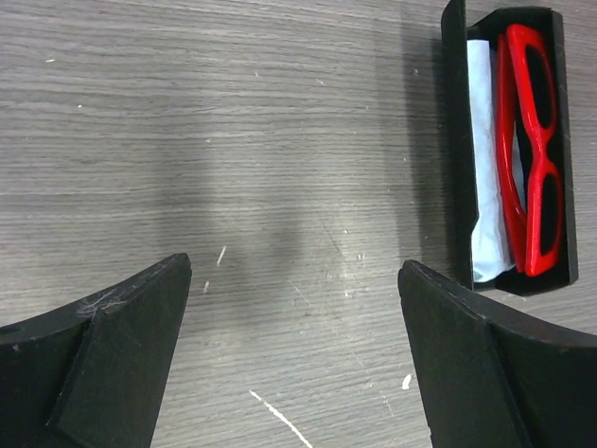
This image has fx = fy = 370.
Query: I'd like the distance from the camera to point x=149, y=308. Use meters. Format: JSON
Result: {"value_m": 0.109}
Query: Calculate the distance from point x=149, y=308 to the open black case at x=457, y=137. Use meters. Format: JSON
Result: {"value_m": 0.186}
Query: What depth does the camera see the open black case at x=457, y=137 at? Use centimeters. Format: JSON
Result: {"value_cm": 21.2}
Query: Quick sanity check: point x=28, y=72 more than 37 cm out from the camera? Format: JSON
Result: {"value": false}
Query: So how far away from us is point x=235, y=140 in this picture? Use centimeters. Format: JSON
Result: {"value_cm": 18.7}
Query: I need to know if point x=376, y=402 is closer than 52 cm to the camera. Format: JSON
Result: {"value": true}
